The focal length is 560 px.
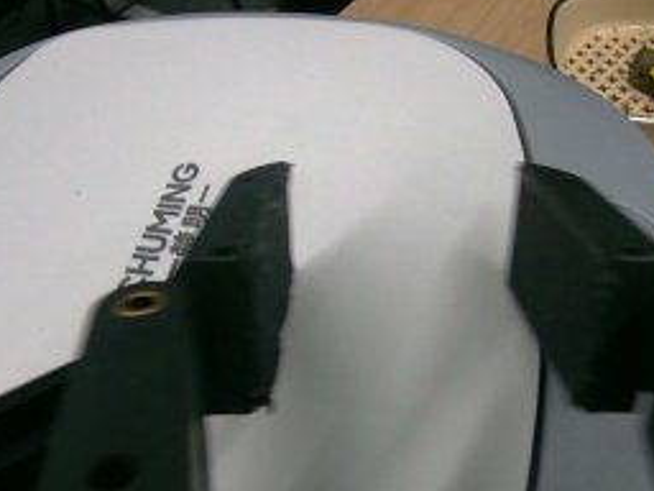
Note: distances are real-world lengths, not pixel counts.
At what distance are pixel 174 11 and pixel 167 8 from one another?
0.113ft

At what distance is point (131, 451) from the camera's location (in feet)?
0.176

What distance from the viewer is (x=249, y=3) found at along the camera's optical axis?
186.6 cm

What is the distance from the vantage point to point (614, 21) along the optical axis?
0.376m

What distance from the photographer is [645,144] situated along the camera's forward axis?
13.6 cm

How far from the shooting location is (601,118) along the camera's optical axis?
140mm

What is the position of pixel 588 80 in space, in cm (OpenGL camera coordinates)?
(17.7, 11.1, -35.8)

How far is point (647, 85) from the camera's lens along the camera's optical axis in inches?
13.38

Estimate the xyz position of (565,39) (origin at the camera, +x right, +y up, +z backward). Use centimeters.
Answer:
(16.5, 14.2, -36.7)

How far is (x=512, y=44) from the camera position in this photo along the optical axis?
0.549m

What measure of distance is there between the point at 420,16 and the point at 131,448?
616 mm

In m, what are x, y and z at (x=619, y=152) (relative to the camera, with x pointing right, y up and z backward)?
(0.072, 0.023, -0.131)

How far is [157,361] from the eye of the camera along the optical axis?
0.065 meters

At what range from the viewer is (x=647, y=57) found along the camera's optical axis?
35.1cm
